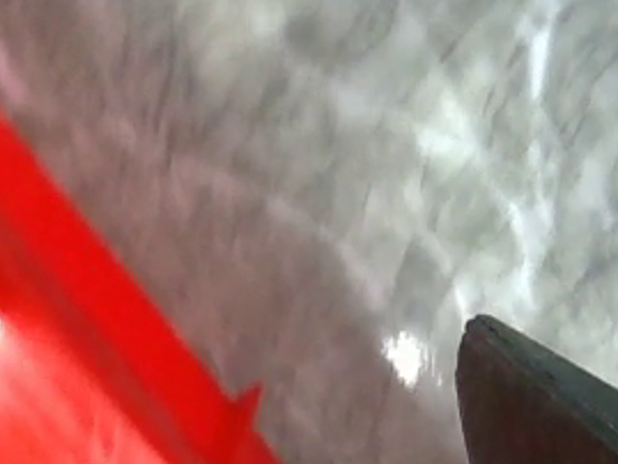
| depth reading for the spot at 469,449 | 5.7 inches |
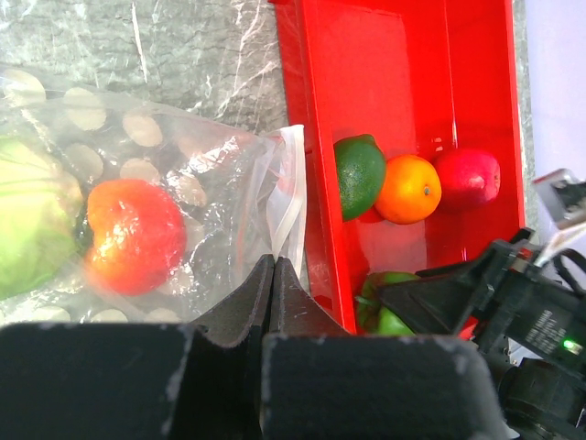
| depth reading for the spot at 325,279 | 13.1 inches |
